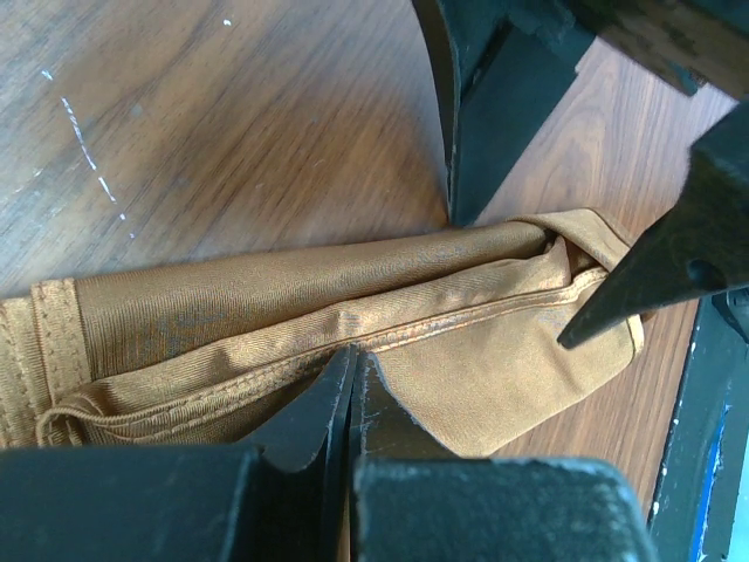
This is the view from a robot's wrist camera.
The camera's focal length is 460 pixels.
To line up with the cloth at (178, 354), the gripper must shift left.
